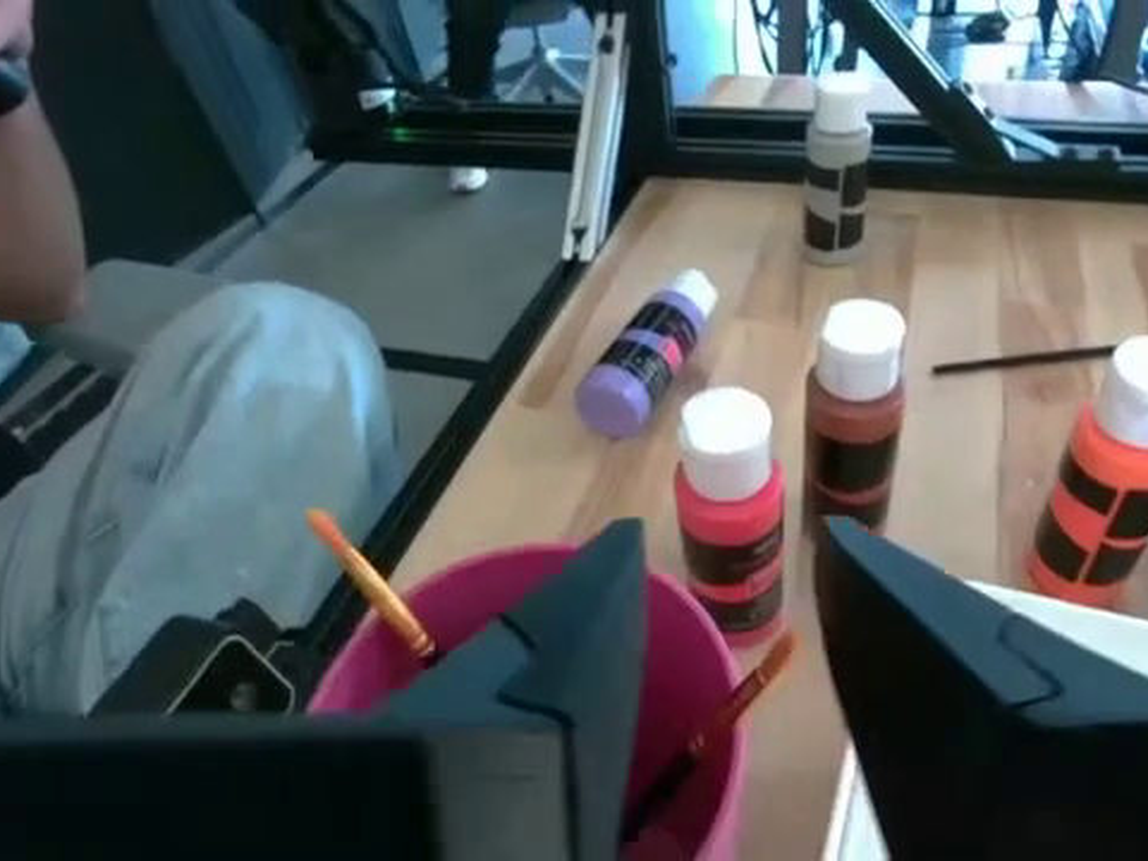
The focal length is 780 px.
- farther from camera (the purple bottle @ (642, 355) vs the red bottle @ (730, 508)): purple bottle
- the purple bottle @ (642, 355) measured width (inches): 1.3
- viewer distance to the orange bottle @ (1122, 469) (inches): 9.1
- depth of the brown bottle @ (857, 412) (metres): 0.254
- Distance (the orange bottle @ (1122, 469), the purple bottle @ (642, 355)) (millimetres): 197
